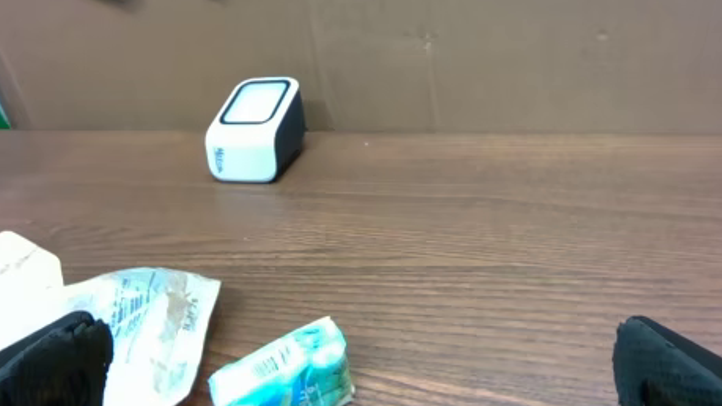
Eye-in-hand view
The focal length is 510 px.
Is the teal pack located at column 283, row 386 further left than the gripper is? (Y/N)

Y.

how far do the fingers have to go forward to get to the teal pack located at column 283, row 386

Looking down the gripper's axis, the fingertips are behind the teal pack located at column 283, row 386 by 121mm.

